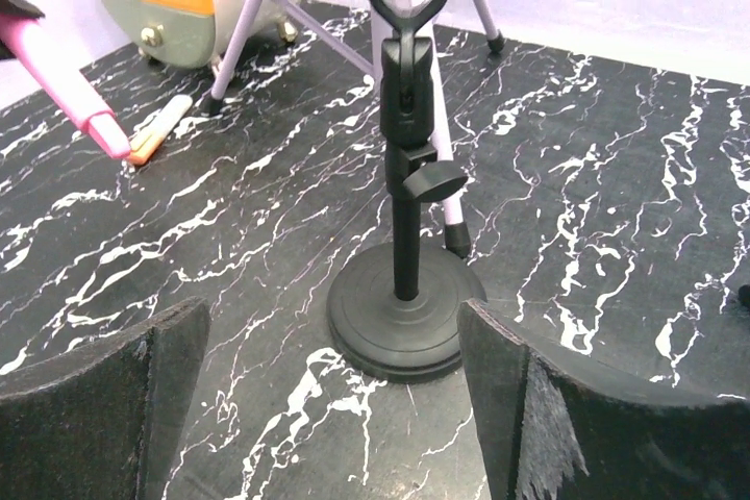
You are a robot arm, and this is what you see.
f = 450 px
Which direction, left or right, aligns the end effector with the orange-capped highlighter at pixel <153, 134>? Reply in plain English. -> To grasp the orange-capped highlighter at pixel <153, 134>, the jaws have to slide left.
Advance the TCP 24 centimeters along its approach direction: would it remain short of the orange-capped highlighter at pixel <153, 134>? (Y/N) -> Y.
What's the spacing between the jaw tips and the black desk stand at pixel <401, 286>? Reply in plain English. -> The gap between the jaw tips and the black desk stand at pixel <401, 286> is about 151 millimeters.
